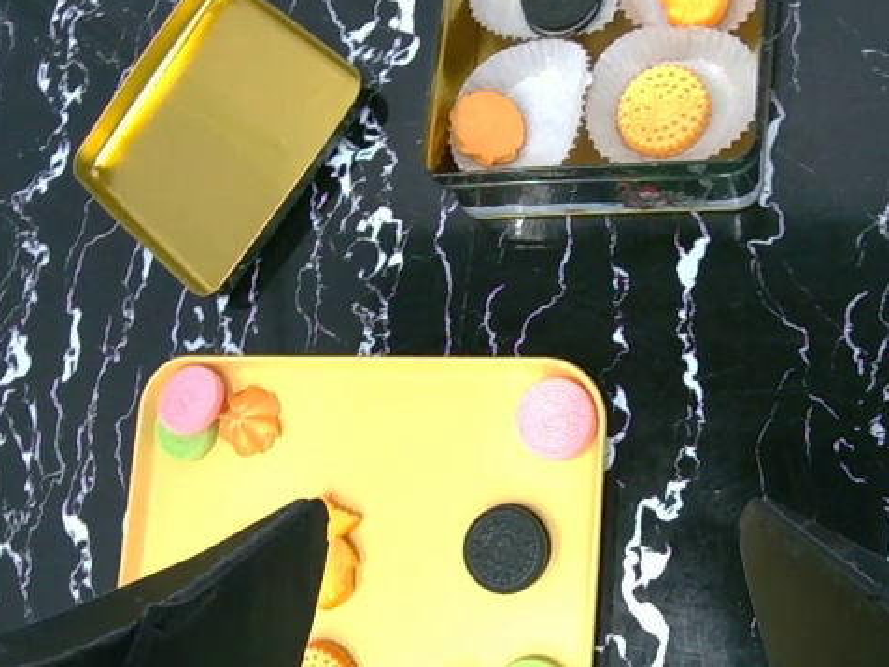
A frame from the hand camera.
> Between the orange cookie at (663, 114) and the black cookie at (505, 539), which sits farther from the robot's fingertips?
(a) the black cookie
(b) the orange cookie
b
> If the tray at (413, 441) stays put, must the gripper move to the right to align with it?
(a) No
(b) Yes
a
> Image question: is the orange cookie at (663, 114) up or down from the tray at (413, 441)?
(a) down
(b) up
b
